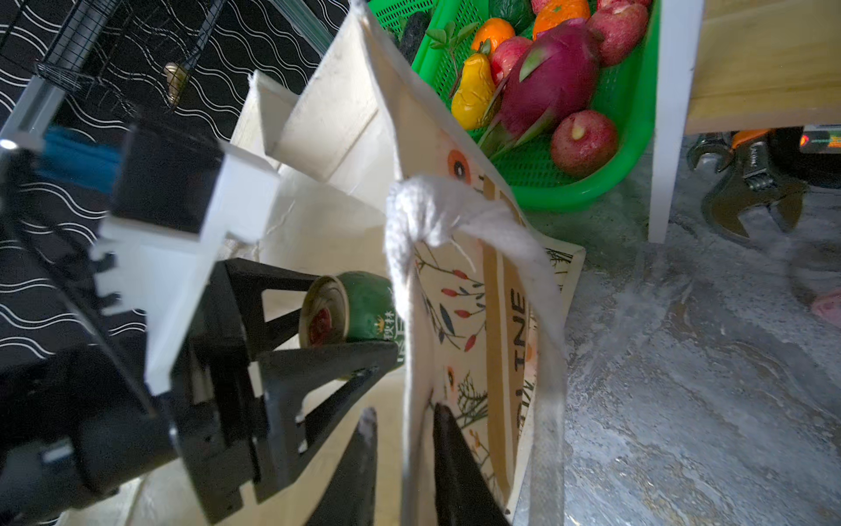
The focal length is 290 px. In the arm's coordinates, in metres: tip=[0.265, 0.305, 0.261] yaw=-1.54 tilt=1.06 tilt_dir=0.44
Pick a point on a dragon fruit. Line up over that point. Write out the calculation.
Dragon fruit: at (545, 87)
Where the gripper would land: (555, 412)
Error right in the image ≈ 0.069 m, ignoring height (the point only appears left of the landing spot because of the viewpoint)
Error up in the image ≈ 0.281 m
Image right, in the arm's axes = (cos(yaw), sin(yaw)) = (cos(-1.54), sin(-1.54)) = (0.031, -1.000)
Image up, in the arm's axes = (-sin(yaw), cos(yaw)) = (1.000, 0.031)
Move = error right * image right + error up * image up = 0.069 * (0.031, -1.000) + 0.281 * (1.000, 0.031) = (0.283, -0.060) m
Target = tip + move = (0.265, 0.305) + (0.283, -0.060) = (0.548, 0.245) m
Length of the move = sqrt(0.283^2 + (-0.060)^2) = 0.289 m
Already lined up (within 0.02 m)? 0.289 >= 0.02, so no
